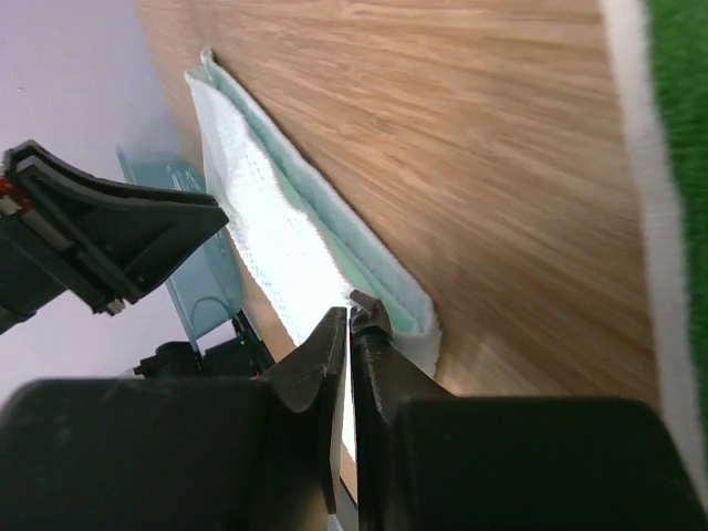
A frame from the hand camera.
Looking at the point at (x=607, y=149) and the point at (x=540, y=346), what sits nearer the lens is the point at (x=607, y=149).
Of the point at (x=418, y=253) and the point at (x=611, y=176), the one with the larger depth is the point at (x=418, y=253).
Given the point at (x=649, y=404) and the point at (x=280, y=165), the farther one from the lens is the point at (x=280, y=165).
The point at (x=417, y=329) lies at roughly 143 millimeters from the camera.
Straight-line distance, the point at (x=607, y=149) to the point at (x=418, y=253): 68 millimeters.
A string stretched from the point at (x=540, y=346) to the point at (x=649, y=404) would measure 24 millimeters.
